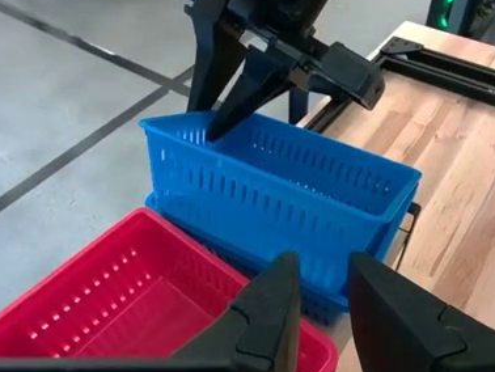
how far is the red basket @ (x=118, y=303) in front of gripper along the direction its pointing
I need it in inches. 5.6 in.
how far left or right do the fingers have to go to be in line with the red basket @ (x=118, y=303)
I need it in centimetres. Left 12.5 cm.
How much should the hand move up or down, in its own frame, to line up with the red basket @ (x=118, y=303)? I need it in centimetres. Down 10.6 cm.
